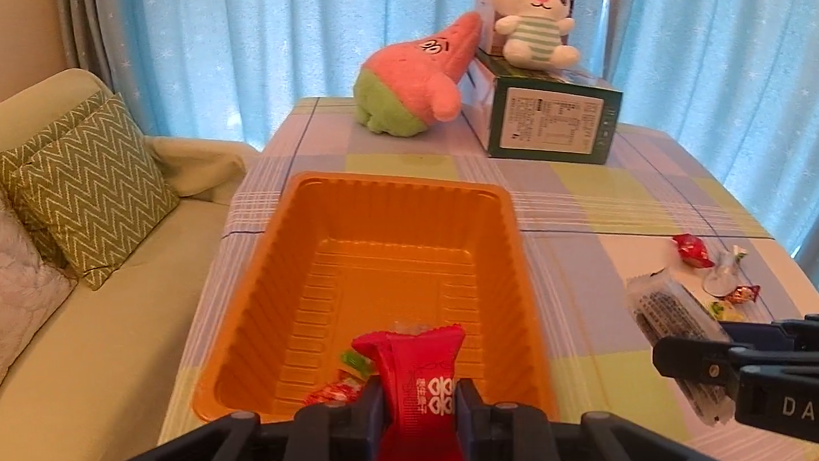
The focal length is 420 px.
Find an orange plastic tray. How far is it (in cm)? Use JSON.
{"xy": [354, 255], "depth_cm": 41.6}
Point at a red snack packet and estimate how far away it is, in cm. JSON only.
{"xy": [692, 250], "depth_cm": 43.0}
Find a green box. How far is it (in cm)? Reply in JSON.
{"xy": [523, 114], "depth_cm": 55.1}
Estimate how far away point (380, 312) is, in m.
0.366
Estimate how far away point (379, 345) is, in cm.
15.2
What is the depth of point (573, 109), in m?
0.551
